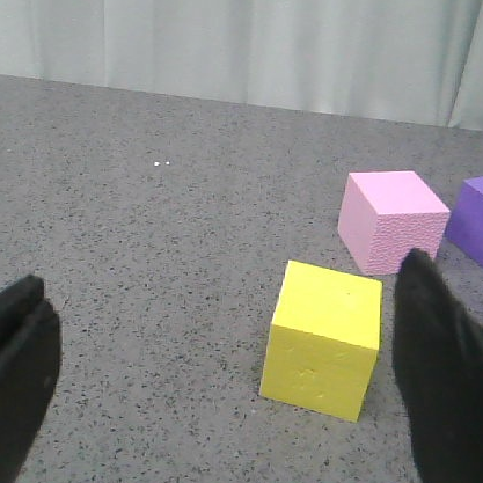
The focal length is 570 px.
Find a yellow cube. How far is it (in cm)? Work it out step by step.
Location: (324, 331)
Endpoints: (305, 407), (342, 273)
Span in pixels = sqrt((342 - 305)^2 + (407 - 273)^2) = 139 px
Actual span ≈ 8.3 cm
Depth = focal length * actual span / span in pixels = 570 * 8.3 / 139 = 34.0 cm
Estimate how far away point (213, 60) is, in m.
0.710
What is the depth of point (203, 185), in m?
0.552
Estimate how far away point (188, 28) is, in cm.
69.2
